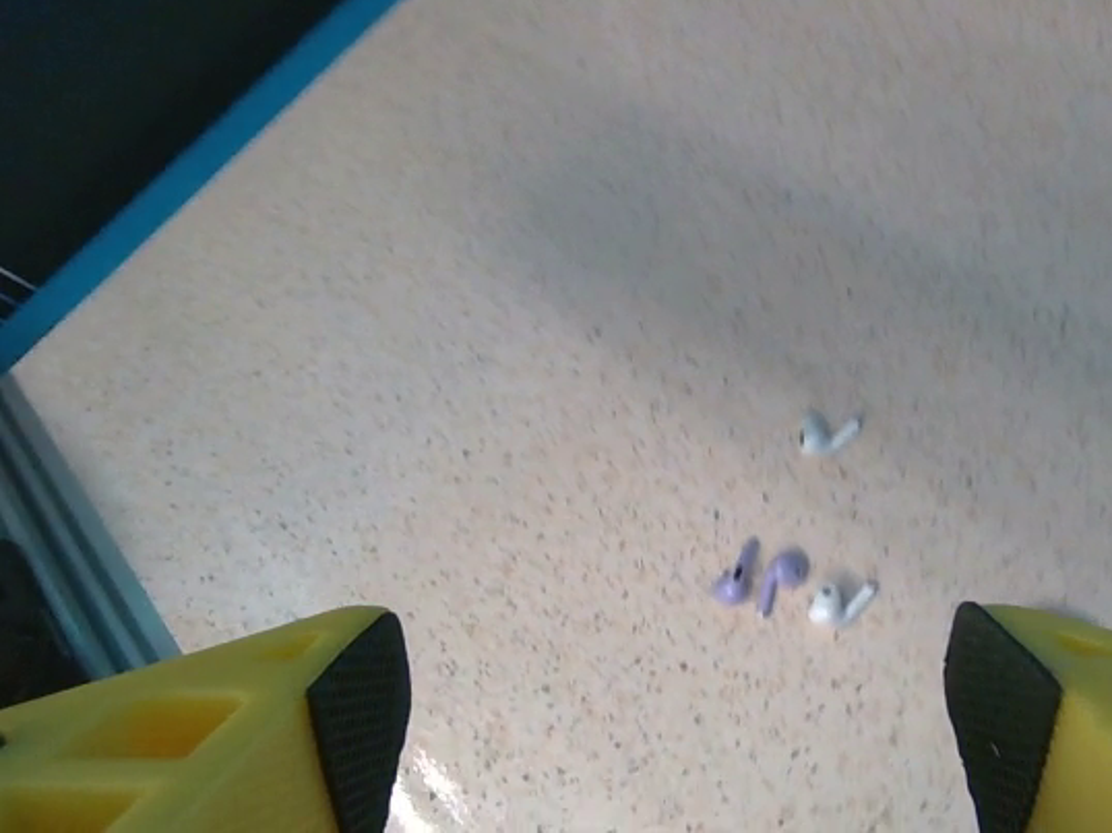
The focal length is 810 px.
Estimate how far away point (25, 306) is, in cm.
67.4
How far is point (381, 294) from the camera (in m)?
0.552
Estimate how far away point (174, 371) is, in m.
0.575
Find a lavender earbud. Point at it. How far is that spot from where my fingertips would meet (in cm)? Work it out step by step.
Where the fingertips would meet: pixel (676, 645), depth ≈ 9.3 cm
Lavender earbud: pixel (732, 585), depth ≈ 38.3 cm
Ahead = object depth − fingertip depth = 38.3 − 9.3 = 29.0 cm
Right of the fingertips ≈ 3.1 cm
Down from the fingertips ≈ 7.9 cm
Total distance = √(ahead² + right² + down²) = √(29.0² + 3.1² + 7.9²) = 30.2 cm
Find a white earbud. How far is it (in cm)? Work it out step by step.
Position in the image: (829, 610)
Edges: (808, 606), (866, 604)
Span in the image = √((866 − 808)² + (606 − 604)²) = 58 px
Physical span ≈ 2.7 cm
Distance from the camera = focal length × physical span / span in the image = 810 × 2.7 / 58 = 37.7 cm
